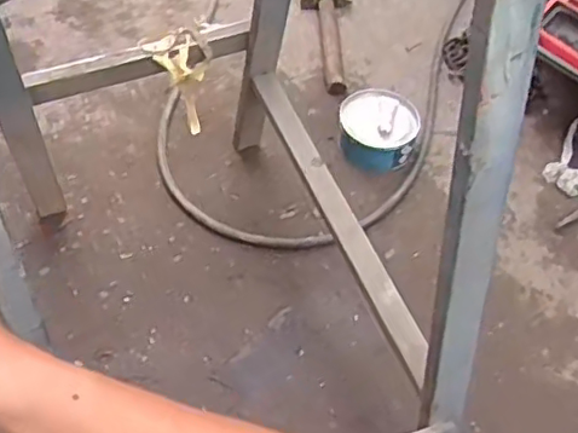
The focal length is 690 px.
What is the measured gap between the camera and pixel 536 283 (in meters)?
1.16

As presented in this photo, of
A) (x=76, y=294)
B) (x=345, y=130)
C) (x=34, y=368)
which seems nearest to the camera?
(x=34, y=368)

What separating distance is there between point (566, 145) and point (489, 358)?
49.1 cm

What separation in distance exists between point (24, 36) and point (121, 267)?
66.5 cm

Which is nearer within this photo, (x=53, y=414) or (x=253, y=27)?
(x=53, y=414)

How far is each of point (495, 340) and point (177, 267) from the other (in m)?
0.53

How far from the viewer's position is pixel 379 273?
92.2 cm

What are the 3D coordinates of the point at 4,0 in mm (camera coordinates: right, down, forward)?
(-657, -498, 1603)

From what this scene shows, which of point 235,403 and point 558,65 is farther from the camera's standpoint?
point 558,65

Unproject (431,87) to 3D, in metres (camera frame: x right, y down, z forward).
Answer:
(0.292, -0.265, 1.405)

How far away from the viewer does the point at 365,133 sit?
1.26 meters

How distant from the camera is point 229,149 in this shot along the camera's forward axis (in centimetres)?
131.8

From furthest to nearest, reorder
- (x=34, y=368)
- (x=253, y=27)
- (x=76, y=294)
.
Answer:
(x=76, y=294)
(x=253, y=27)
(x=34, y=368)

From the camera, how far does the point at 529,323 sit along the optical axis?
1123 millimetres

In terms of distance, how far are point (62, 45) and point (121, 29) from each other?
13.2 centimetres

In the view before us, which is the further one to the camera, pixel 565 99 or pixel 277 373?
pixel 565 99

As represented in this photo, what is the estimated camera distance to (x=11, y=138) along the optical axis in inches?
39.82

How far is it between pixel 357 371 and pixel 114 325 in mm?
388

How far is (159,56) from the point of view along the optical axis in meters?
1.01

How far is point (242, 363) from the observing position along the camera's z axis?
106.9cm

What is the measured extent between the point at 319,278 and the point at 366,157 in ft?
0.87

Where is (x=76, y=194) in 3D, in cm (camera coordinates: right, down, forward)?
(-38.2, -4.1, 125.6)

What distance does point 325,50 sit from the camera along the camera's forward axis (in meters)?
1.48
